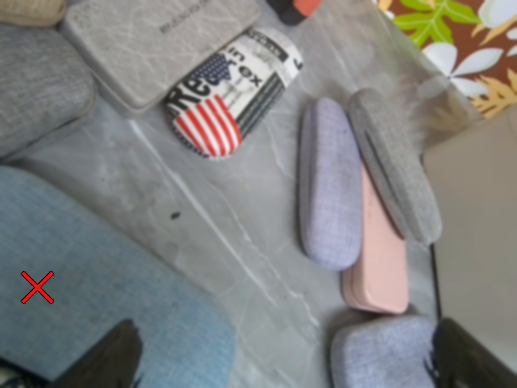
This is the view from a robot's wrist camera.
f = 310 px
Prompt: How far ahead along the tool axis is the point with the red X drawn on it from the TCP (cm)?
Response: 3.1

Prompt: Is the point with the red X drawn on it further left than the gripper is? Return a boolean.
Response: True

